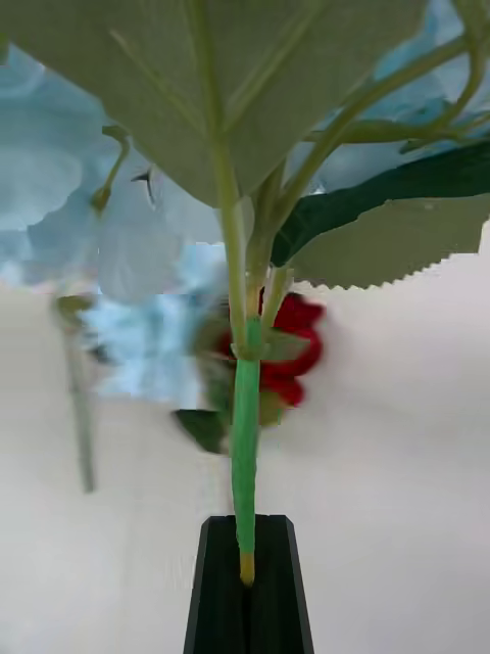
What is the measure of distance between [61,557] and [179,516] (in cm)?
14.9

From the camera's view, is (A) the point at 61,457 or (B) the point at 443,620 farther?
(A) the point at 61,457

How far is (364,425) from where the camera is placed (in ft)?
1.08

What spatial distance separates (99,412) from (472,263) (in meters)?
0.35

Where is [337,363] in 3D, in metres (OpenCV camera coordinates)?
(0.081, 0.029, 0.332)

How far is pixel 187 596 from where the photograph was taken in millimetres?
381

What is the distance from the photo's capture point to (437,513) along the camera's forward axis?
319 millimetres

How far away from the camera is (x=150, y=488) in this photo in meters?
0.39

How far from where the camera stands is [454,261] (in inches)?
12.00

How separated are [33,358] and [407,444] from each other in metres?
0.36

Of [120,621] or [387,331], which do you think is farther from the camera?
[120,621]

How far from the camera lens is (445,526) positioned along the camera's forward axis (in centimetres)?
31.8

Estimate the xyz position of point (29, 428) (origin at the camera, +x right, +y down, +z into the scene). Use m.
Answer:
(-0.221, 0.105, 0.419)

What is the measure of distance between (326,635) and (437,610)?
0.10 meters

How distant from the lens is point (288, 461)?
1.141ft

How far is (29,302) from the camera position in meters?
0.41

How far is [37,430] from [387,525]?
349mm

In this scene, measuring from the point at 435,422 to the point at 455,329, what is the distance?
75 millimetres

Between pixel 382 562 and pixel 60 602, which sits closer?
pixel 382 562

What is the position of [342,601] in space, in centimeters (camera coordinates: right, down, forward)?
(8.9, 23.6, 34.3)

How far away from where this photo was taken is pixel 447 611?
0.32 m
